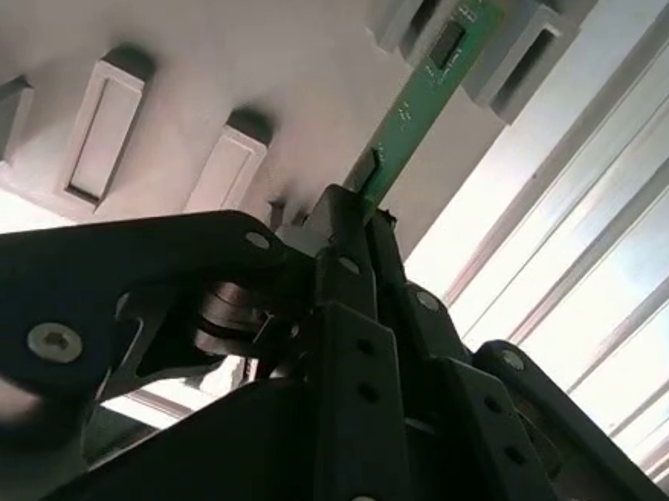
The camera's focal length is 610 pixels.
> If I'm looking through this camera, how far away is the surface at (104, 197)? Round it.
9 in.
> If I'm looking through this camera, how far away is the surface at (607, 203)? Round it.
10 in.
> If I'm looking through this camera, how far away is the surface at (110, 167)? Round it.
9 in.
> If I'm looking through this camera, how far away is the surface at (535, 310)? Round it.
11 in.
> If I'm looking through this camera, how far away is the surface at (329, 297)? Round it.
4 in.
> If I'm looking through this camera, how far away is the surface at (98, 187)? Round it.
9 in.
